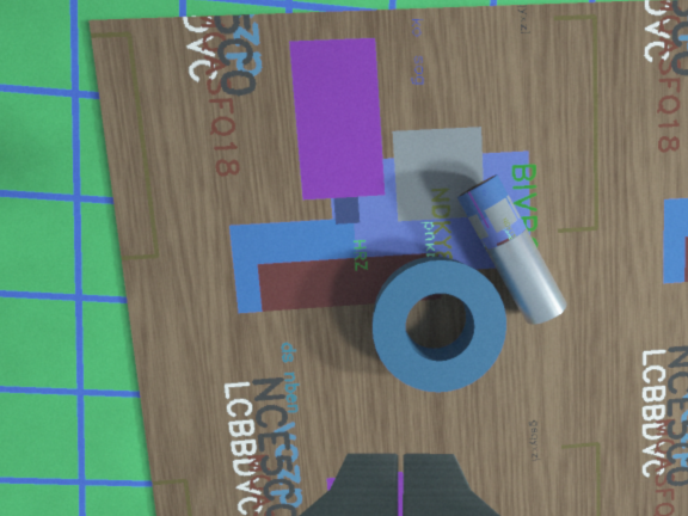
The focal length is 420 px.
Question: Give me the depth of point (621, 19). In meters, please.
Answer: About 0.183 m

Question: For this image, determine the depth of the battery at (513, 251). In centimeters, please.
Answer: About 17.7 cm

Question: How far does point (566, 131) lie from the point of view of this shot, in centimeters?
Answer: About 19.0 cm

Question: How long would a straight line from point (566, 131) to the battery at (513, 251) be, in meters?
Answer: About 0.068 m

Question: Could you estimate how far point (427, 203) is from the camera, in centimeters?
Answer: About 19.9 cm

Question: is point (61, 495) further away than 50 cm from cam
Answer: No

